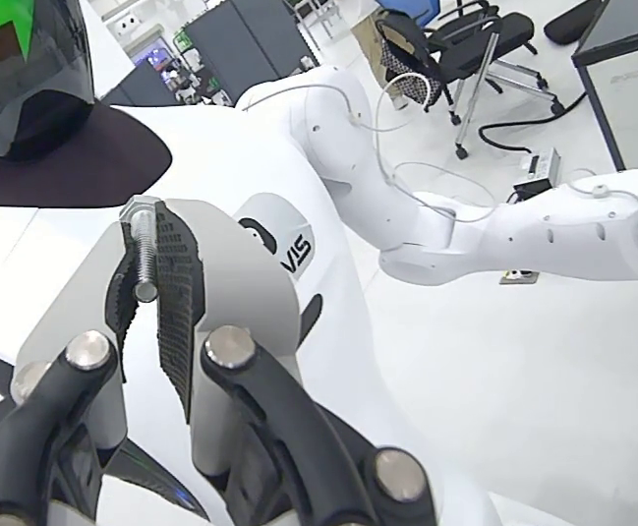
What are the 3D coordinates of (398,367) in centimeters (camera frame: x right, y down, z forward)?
(25.3, 36.3, 176.5)

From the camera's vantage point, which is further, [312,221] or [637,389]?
[637,389]

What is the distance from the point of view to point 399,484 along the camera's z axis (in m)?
0.076

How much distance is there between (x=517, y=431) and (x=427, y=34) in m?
2.014

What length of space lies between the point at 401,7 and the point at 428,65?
408 millimetres

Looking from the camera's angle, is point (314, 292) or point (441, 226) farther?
point (441, 226)

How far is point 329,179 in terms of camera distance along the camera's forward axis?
506 millimetres

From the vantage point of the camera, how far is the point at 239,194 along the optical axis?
12.25 inches

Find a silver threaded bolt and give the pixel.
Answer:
[143, 259]

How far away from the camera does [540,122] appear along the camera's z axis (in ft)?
7.972

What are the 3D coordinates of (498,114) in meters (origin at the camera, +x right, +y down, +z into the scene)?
(0.929, -0.787, 2.757)

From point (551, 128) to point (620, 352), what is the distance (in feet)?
4.329

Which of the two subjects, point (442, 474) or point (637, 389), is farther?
point (637, 389)

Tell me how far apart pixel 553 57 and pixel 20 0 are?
304.9 cm

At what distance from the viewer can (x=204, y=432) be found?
89mm

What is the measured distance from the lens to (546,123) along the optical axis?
2.407 metres

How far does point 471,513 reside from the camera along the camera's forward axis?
49.4 cm

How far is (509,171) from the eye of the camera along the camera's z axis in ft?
7.801
